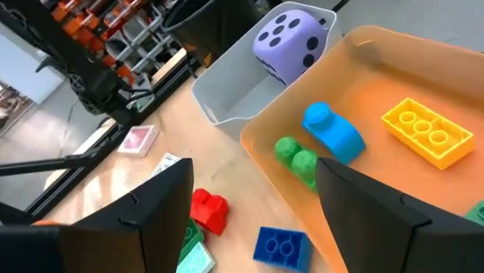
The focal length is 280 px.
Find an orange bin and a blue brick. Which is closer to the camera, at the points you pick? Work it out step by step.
Orange bin: at (385, 66), depth ≈ 30.9 cm
Blue brick: at (284, 247), depth ≈ 25.1 cm
Comparison: 25.1 < 30.9
Closer to the camera: blue brick
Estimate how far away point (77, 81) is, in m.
0.55
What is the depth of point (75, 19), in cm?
195.9
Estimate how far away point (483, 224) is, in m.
0.18
